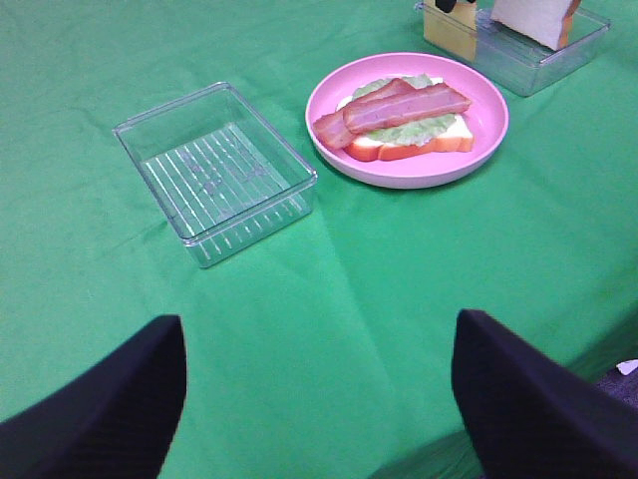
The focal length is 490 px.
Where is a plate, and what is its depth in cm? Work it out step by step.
Position in the image: (429, 170)
Edges: (305, 120), (507, 120)
Apparent size = 507 - 305 = 202 px
Physical size ~ 20.8 cm
Depth = focal length * physical size / apparent size = 490 * 20.8 / 202 = 50.5 cm
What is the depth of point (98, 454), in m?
0.075
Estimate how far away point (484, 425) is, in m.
0.103
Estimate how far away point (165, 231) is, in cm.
47.5
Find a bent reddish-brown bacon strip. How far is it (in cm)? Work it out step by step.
Position in the image: (435, 100)
Edges: (344, 120), (463, 95)
Apparent size = sqrt((463 - 344)**2 + (120 - 95)**2) = 122 px
Physical size ~ 13.3 cm
Depth = focal length * physical size / apparent size = 490 * 13.3 / 122 = 53.4 cm
